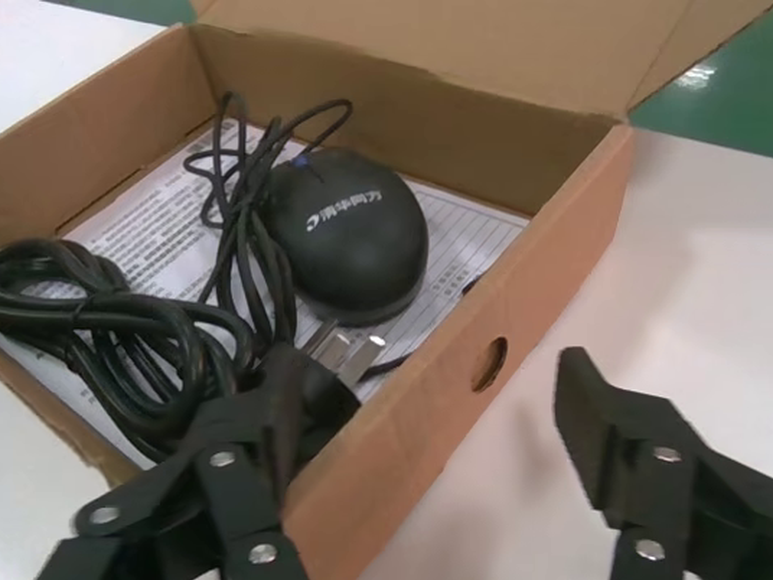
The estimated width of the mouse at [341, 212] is 2.2 in.
